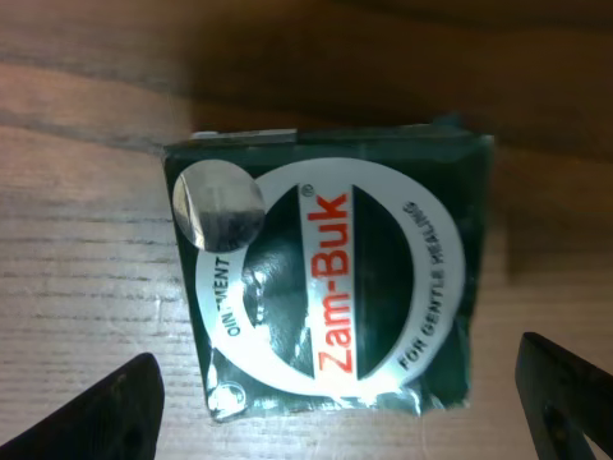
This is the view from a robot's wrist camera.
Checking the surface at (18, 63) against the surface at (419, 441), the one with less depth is the surface at (18, 63).
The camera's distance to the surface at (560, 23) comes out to 0.089 m.
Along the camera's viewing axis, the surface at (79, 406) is 0.073 m out.
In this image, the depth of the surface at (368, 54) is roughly 0.092 m.
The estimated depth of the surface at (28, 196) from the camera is 0.105 m.
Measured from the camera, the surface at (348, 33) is 0.091 m away.
